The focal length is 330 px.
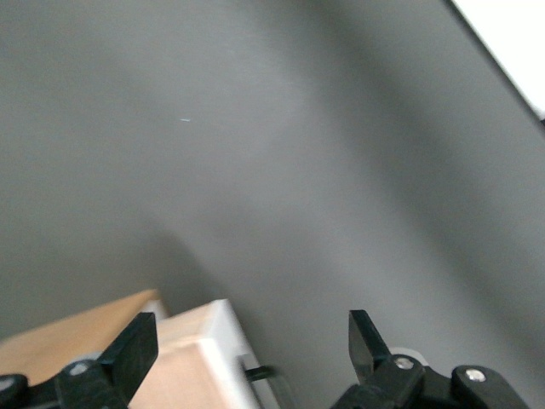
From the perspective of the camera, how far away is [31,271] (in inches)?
19.79

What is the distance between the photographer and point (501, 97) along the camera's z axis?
436 millimetres

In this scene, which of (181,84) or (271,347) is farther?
(271,347)

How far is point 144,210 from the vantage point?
0.479 metres

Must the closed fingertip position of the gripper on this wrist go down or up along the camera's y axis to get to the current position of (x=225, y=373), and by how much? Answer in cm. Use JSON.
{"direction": "down", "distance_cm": 9.7}

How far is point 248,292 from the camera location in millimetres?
496

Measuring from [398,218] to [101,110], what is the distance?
1.454 ft

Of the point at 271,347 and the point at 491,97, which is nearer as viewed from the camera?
the point at 491,97

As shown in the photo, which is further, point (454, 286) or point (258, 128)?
point (454, 286)

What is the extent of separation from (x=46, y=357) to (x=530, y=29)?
704mm

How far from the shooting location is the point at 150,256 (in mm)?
492

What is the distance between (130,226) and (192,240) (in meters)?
0.094

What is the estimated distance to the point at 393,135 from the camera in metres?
0.449

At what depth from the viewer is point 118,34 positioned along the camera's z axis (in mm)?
438

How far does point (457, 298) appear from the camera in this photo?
487mm

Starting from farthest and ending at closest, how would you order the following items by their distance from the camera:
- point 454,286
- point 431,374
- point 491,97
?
point 454,286 > point 491,97 > point 431,374

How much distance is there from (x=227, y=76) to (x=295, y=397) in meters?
0.497

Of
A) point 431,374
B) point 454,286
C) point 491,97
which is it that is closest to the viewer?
point 431,374

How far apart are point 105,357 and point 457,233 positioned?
1.571 ft

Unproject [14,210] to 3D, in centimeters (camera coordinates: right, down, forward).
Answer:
(-38.7, 0.3, 48.6)

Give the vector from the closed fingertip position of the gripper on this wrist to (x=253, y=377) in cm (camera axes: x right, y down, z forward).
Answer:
(-1.4, 12.7, 20.4)

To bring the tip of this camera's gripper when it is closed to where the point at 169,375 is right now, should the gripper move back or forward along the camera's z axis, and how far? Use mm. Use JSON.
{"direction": "forward", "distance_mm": 199}

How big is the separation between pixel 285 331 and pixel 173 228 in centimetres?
23.1

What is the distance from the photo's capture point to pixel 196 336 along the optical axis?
1.025ft

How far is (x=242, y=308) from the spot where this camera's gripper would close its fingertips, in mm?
350

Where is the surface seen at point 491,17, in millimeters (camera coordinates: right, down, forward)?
(278, -244, 420)

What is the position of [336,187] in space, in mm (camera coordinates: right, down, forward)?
(87, -28, 465)
